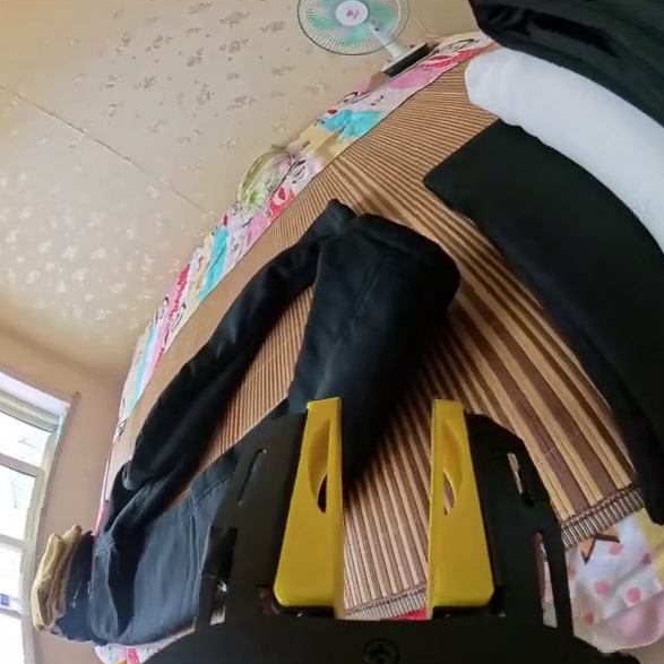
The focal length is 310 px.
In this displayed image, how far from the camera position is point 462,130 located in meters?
0.419

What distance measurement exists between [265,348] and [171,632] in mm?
443

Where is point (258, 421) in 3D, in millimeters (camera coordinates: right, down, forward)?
(-94, 107, 379)

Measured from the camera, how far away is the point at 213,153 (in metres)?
1.391

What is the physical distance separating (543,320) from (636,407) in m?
0.103

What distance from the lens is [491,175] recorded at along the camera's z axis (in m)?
0.224

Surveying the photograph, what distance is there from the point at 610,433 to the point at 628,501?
0.126 ft

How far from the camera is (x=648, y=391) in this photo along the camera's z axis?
0.087 m

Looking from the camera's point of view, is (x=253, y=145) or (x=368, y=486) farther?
(x=253, y=145)

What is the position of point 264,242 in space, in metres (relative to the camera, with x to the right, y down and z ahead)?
(-0.172, -0.228, 0.798)

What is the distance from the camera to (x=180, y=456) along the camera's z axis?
0.458 meters

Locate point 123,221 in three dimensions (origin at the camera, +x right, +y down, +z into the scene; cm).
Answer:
(-108.7, -62.8, 147.6)

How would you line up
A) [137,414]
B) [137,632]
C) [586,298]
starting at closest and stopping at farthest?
[586,298] → [137,632] → [137,414]

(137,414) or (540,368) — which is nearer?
(540,368)

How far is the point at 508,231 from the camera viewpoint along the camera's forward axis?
187 millimetres

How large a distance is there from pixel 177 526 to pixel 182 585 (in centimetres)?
9.2

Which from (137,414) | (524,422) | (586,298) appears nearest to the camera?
(586,298)

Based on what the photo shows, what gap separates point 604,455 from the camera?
11.6 centimetres

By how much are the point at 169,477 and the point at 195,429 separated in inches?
3.88

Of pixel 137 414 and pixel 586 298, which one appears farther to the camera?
pixel 137 414

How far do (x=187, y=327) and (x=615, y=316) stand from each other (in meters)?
1.041

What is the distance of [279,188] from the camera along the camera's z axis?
1055mm

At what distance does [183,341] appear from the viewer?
913 millimetres
